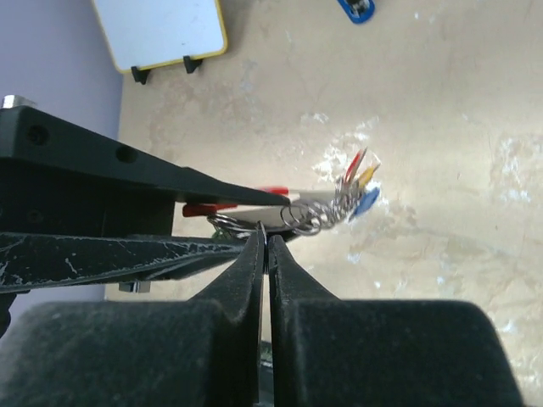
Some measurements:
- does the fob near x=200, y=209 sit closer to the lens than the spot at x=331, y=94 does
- Yes.
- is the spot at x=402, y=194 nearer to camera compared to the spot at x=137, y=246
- No.
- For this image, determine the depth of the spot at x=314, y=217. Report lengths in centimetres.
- The z-distance from the camera to the spot at x=314, y=217 is 19.4 centimeters.
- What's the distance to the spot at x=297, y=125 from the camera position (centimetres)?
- The spot at x=297, y=125 appears at a camera distance of 51.9 centimeters.
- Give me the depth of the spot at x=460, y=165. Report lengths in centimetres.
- Relative to the camera, the spot at x=460, y=165 sits at a depth of 40.2 centimeters.
